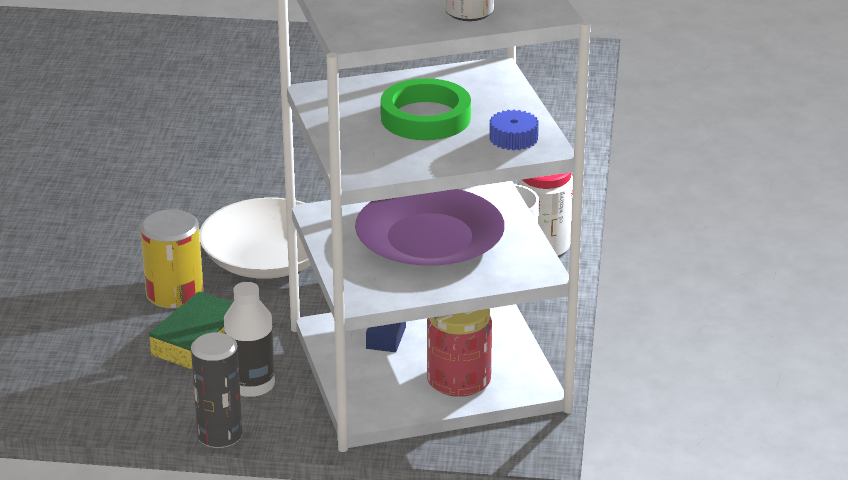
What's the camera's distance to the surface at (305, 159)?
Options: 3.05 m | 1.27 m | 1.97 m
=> 3.05 m
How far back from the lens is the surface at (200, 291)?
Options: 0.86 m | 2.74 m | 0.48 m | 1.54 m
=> 2.74 m
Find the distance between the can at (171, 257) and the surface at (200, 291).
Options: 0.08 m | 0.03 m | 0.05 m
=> 0.08 m
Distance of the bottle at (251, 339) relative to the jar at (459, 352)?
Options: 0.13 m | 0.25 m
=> 0.25 m
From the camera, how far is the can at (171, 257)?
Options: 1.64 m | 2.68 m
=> 2.68 m
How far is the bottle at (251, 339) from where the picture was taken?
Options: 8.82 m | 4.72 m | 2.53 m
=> 2.53 m
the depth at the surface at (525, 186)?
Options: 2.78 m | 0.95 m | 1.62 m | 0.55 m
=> 2.78 m
